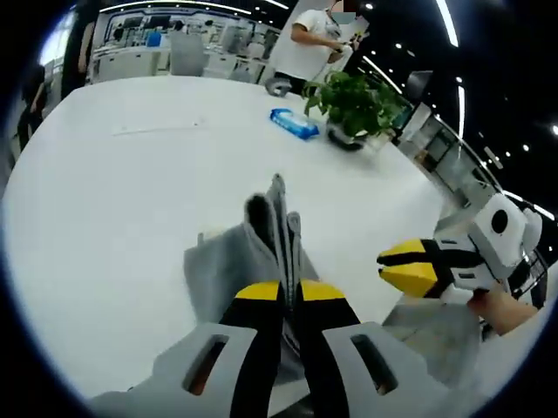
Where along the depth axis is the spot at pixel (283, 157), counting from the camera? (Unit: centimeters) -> I'd say 45.9 cm.
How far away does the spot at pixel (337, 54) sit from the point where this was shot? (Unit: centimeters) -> The camera is 110.7 cm from the spot at pixel (337, 54).
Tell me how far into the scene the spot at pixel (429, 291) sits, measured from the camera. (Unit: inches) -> It's 4.0 in away.
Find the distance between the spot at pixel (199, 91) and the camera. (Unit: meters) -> Estimated at 0.584 m.
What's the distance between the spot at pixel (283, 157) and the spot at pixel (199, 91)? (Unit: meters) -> approx 0.494 m
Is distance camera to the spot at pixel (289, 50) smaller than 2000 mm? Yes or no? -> yes
